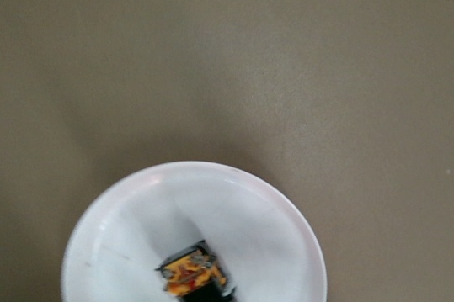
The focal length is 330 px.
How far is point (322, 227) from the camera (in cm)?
24.4
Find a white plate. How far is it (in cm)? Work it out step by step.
Location: (166, 207)
Endpoints: (61, 279), (326, 279)
Span in pixels = 326 − 61 = 265 px
Actual span ≈ 18.4 cm
Depth = focal length × actual span ÷ span in pixels = 330 × 18.4 ÷ 265 = 22.9 cm
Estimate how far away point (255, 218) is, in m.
0.234
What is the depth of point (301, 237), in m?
0.234
